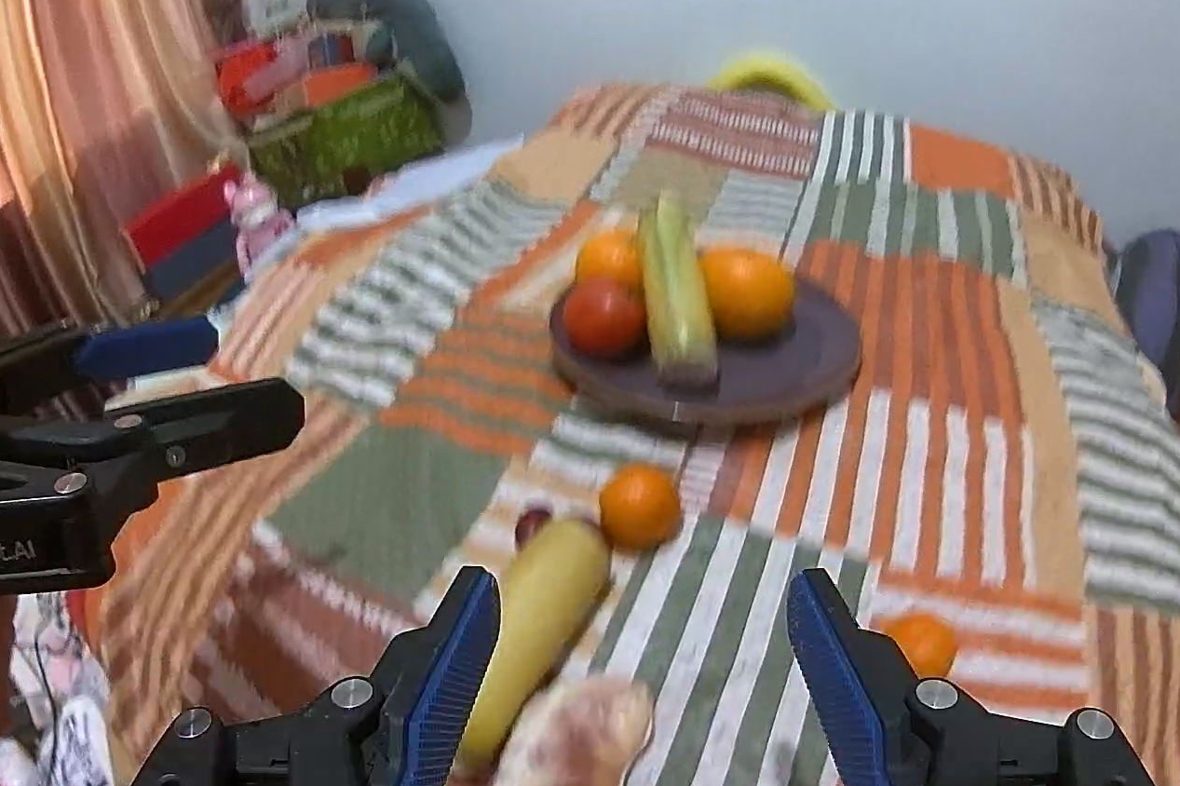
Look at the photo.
(1) If the yellow corn cob @ (x=540, y=623) and the green corn cob @ (x=676, y=293) were slid sideways until both sat on one line of sight from the camera, which would block the view of the other, the yellow corn cob @ (x=540, y=623) or the green corn cob @ (x=676, y=293)?
Solution: the yellow corn cob
(2) The dark round plate @ (x=805, y=369) sits toward which compass direction, east or west, if this photo was taken with the camera level and looking north?
Solution: east
